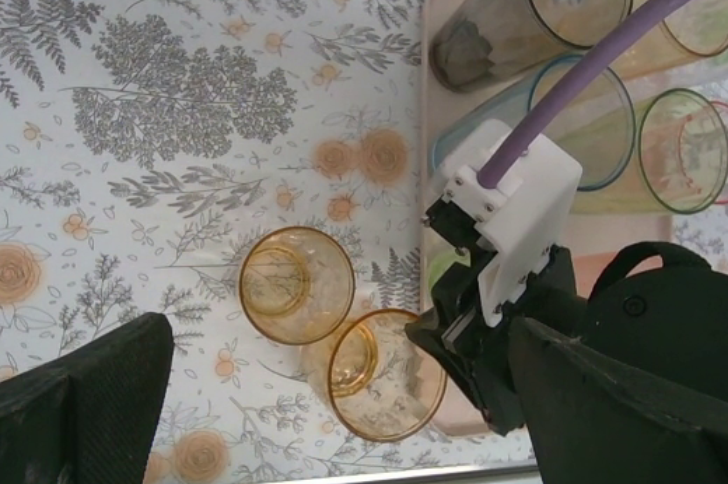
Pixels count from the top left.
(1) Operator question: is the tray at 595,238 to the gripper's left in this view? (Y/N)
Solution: N
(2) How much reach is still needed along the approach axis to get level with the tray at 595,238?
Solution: 0.262 m
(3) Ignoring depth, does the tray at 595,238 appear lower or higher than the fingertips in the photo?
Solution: higher
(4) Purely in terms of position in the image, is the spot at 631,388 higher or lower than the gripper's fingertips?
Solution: lower
